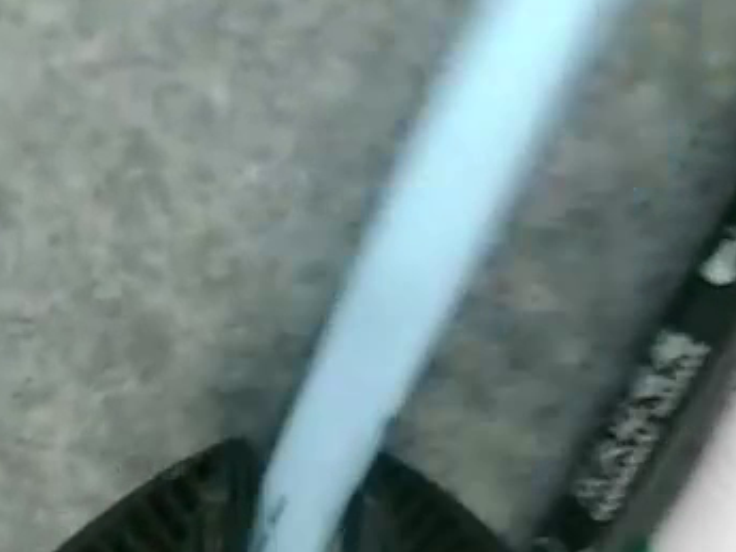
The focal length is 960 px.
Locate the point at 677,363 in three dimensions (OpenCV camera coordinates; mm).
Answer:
(33, 9, 104)

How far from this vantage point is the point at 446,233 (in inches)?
3.61

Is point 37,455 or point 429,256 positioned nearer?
point 429,256

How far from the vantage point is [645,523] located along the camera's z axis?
0.112 metres

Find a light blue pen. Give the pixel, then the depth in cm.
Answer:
(468,220), 9.1 cm

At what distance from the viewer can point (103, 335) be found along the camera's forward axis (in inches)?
4.21

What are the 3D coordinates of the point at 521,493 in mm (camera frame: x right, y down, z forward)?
(18, 26, 115)

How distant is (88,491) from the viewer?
115 mm

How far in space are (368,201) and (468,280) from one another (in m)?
0.014

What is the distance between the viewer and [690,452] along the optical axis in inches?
4.31

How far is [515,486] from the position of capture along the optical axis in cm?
11.5

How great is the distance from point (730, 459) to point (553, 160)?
38 millimetres

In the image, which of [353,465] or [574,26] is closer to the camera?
[574,26]

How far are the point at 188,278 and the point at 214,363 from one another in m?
0.011

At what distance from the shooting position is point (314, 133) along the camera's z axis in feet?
0.320

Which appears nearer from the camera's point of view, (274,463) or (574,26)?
(574,26)

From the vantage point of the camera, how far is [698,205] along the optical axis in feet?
0.328
